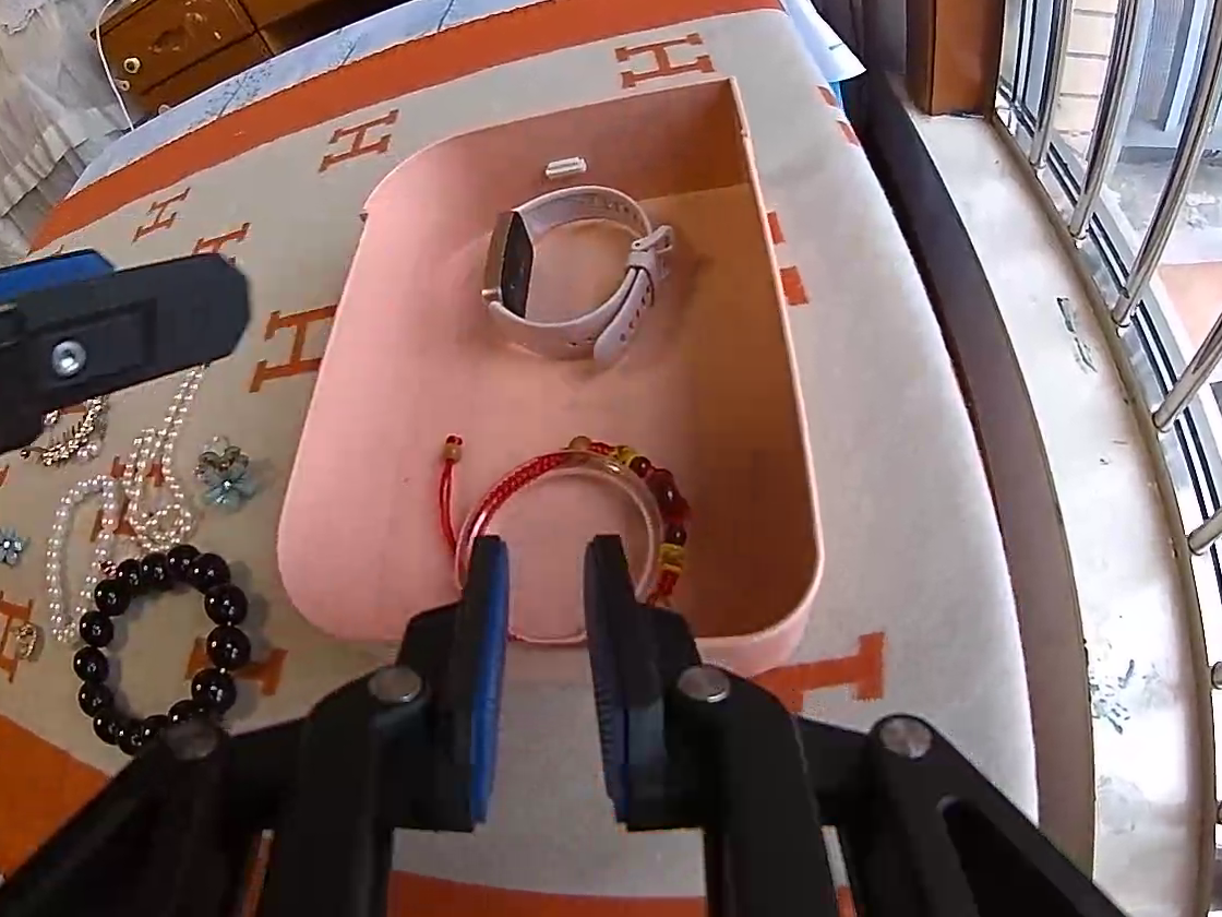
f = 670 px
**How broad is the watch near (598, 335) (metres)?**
about 0.057m

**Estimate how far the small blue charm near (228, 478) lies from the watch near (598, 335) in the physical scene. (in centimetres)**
about 14.7cm

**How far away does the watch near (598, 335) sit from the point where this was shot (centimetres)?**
about 20.2cm

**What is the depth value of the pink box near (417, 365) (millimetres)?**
about 228mm

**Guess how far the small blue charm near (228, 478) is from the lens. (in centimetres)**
about 23.0cm

